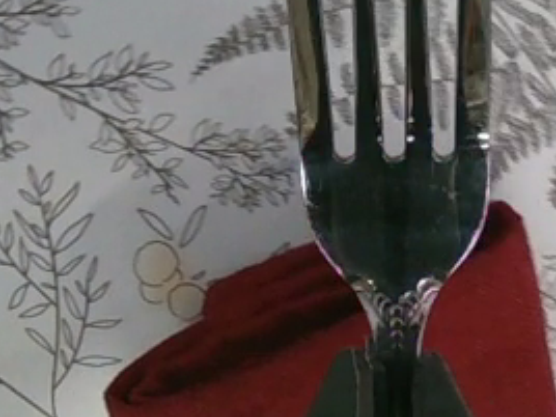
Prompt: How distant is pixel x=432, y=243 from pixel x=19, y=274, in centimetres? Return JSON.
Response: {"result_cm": 9.4}

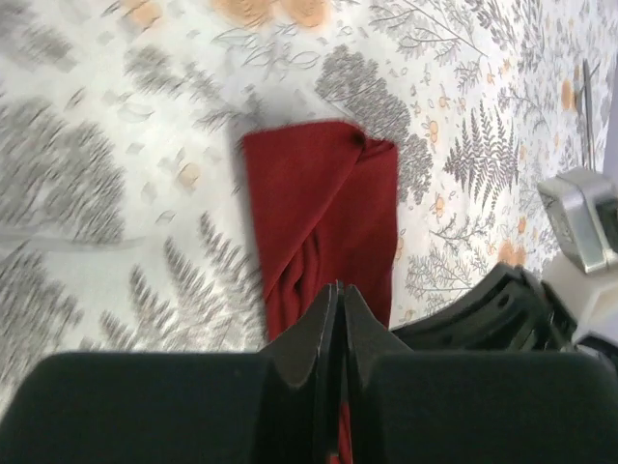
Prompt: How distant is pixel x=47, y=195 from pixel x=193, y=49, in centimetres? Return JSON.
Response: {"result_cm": 8.4}

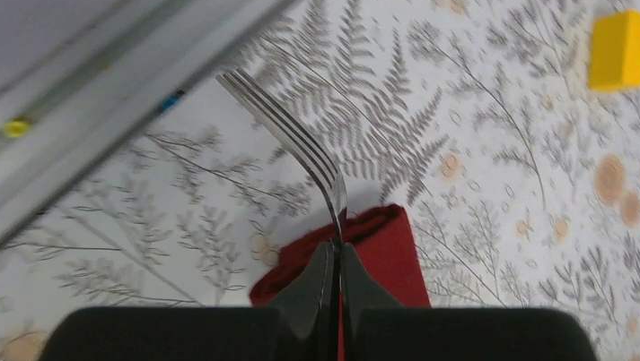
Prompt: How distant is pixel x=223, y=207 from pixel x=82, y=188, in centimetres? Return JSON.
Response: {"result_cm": 5.7}

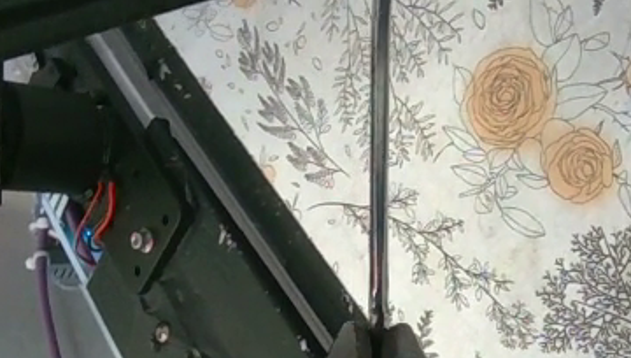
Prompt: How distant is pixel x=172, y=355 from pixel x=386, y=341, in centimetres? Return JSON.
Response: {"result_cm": 31.7}

